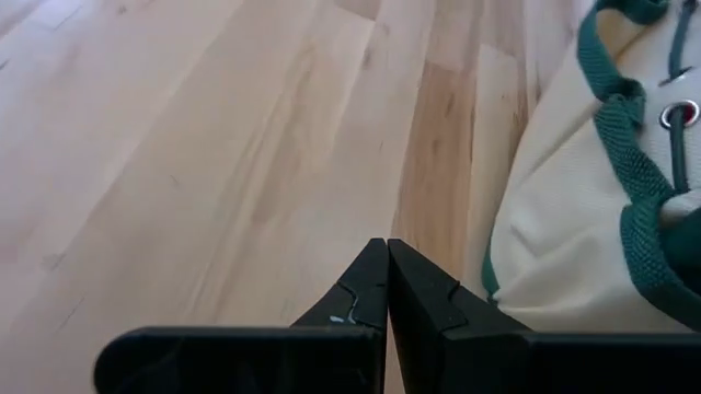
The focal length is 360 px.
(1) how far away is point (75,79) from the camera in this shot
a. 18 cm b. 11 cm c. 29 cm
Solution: a
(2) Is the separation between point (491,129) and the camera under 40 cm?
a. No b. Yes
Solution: b
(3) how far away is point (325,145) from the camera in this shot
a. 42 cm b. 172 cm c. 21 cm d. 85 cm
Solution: c
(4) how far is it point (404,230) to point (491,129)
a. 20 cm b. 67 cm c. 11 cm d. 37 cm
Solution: c
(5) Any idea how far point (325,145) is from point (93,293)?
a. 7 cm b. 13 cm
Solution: b
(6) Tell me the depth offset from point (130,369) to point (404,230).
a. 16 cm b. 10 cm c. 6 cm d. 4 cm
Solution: a
